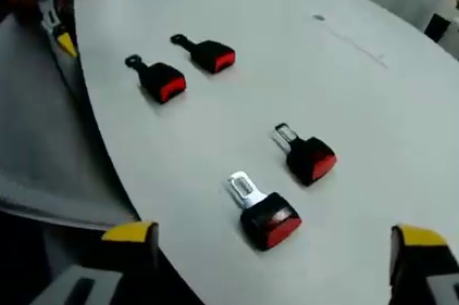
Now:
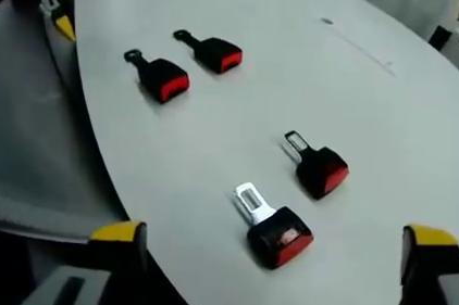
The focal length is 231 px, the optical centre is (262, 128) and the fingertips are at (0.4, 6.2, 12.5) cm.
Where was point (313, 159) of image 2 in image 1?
[302, 148]
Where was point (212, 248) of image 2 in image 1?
[208, 231]
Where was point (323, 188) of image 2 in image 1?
[311, 175]
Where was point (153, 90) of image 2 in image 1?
[154, 92]
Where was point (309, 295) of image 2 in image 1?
[299, 276]
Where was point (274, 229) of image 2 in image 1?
[264, 213]
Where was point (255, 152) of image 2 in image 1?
[247, 146]
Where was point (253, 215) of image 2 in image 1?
[246, 200]
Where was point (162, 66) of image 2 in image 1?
[161, 70]
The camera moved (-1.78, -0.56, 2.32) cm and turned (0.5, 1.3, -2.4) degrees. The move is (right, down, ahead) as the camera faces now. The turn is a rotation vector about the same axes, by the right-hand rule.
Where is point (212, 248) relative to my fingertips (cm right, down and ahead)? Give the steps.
In image 1: (208, 231)
Lens distortion: too large to triangulate
Estimated depth ≈ 19.5 cm
Right of the camera ≈ -4.8 cm
Down from the camera ≈ 11.4 cm
From the fingertips = (right, down, depth) - fingertips = (-4.8, 11.4, 19.5) - (0.4, 6.2, 12.5) = (-5.2, 5.2, 7.0) cm
Between the fingers? no
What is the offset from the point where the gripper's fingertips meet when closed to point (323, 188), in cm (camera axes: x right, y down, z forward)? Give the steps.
In image 1: (311, 175)
Lens distortion: too large to triangulate
Estimated depth ≈ 23.7 cm
Right of the camera ≈ 6.5 cm
Down from the camera ≈ 6.5 cm
From the fingertips = (right, down, depth) - fingertips = (6.5, 6.5, 23.7) - (0.4, 6.2, 12.5) = (6.1, 0.3, 11.2) cm
Between the fingers? no
